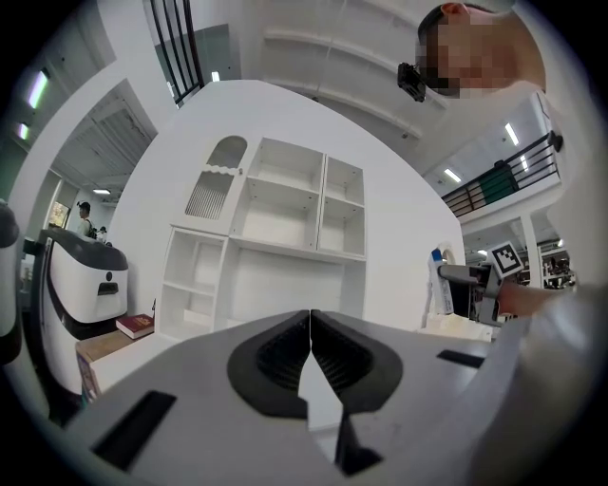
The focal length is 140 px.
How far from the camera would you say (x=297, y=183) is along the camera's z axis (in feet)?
3.292

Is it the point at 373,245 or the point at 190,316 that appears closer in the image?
the point at 190,316

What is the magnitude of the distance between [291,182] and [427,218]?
149.7cm

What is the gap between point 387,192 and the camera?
121.1cm

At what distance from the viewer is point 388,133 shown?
3916 mm

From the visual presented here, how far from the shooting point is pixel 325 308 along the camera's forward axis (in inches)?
35.01

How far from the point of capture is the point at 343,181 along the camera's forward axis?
3.439 feet

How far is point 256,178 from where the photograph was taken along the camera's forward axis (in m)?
0.679

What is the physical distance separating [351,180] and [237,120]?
127.0 centimetres

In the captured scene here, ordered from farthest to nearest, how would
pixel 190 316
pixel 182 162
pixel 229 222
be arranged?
pixel 182 162, pixel 190 316, pixel 229 222

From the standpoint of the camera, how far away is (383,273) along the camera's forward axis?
3.288ft

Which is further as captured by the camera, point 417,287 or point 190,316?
point 417,287

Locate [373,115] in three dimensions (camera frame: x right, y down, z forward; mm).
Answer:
(2236, -4251, 3625)

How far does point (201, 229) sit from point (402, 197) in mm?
1630

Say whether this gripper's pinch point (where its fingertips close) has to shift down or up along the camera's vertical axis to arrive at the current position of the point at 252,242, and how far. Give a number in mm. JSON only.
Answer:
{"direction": "up", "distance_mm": 49}

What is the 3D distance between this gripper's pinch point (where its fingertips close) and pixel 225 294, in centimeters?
69.2

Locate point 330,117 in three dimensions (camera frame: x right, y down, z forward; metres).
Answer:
(0.267, -1.454, 1.352)

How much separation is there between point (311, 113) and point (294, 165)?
3.204 feet

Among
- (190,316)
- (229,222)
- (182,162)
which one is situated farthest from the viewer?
(182,162)

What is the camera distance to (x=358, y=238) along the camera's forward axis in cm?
82.7

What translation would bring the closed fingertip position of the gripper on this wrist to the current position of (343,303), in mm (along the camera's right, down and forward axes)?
(227, 348, 763)

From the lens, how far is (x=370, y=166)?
1.244 m

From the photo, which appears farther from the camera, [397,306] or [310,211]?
[397,306]

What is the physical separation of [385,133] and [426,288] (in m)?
5.324

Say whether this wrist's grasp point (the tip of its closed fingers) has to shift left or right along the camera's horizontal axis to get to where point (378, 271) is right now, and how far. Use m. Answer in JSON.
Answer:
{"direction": "right", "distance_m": 0.525}

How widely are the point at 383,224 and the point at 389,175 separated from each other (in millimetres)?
618

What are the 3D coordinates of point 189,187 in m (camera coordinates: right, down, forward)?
(-0.579, -0.267, 0.566)
